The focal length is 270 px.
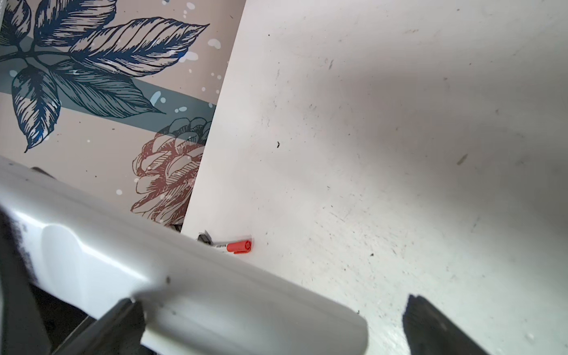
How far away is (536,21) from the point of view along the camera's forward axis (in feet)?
0.511

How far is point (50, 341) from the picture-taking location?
132mm

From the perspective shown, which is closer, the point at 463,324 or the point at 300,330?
the point at 300,330

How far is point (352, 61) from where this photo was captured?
26.0 cm

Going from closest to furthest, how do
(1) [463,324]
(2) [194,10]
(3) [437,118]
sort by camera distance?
(1) [463,324] → (3) [437,118] → (2) [194,10]

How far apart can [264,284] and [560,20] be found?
20.1cm

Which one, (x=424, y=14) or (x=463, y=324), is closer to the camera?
(x=463, y=324)

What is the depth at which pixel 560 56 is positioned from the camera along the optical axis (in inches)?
5.78

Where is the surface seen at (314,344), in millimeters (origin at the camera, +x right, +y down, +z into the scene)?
(9, 46, 85)

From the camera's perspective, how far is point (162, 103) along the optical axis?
523 mm

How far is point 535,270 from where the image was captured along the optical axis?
14.7 centimetres

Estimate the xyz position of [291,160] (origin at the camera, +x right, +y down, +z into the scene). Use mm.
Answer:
(7, -19, 311)

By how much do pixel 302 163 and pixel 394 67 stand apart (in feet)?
0.409

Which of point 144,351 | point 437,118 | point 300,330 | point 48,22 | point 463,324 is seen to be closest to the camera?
point 300,330

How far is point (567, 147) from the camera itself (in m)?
0.142

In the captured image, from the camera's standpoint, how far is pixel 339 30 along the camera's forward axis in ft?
0.917

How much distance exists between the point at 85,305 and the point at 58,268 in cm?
1.7

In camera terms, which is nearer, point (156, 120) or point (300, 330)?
point (300, 330)

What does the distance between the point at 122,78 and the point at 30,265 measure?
1.520 ft

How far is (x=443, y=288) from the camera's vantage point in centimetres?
17.8

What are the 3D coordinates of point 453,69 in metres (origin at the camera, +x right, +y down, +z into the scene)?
(0.116, -0.070, 0.188)

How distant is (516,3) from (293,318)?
211 millimetres

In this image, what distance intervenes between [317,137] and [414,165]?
0.348 feet
